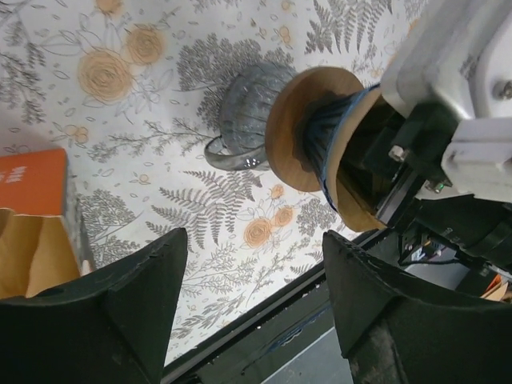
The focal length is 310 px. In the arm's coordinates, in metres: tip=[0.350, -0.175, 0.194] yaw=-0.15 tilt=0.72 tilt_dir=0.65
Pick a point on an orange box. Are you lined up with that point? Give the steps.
Orange box: at (45, 250)
Where the gripper would land if lowered vertically: (153, 154)
Gap right in the picture ≈ -0.093 m
Gap up in the picture ≈ -0.036 m
Picture right, in the arm's axes = (cos(yaw), sin(yaw)) = (cos(-0.15), sin(-0.15)) = (0.989, -0.149)
Picture up, in the arm's axes = (-sin(yaw), cos(yaw)) = (0.149, 0.989)
Move = gap right × picture right + gap up × picture up = -0.093 × (0.989, -0.149) + (-0.036) × (0.149, 0.989) = (-0.097, -0.022) m
New position = tip + move = (0.350, -0.175) + (-0.097, -0.022) = (0.253, -0.197) m
Length of the move = √((-0.097)² + (-0.022)²) = 0.099 m
Lined up (within 0.02 m)? 0.099 ≥ 0.02, so no
